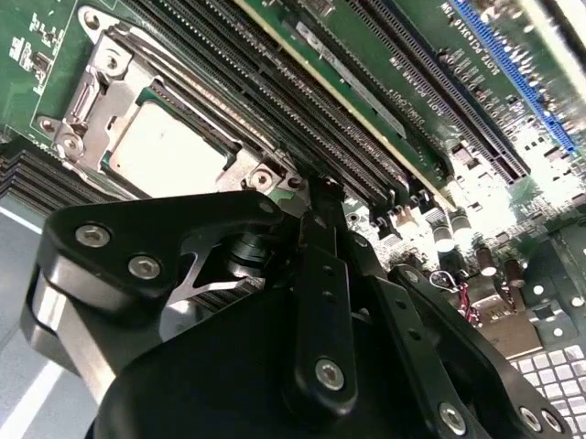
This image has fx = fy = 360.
> Say how much deeper the cpu at 169,147 sits than point 265,198. A rough figure will do. Reply in plain English.
1 inch.
> I'd like the distance from the camera to point 411,20. A rough figure will do. Reply in plain English.
Maybe 4 inches.
> what is distance of point 316,204 to the camera
A rough figure will do. Reply in plain English.
Close to 5 inches.
> Point 115,289 vs point 498,25: is the first one nearer the camera?
yep
> Please report the distance between the lens and point 474,221. A rough figure will do. Reply in plain English.
Around 6 inches.
> Depth reading at point 481,319? A rough figure will do. Reply in plain English.
Estimated at 7 inches.
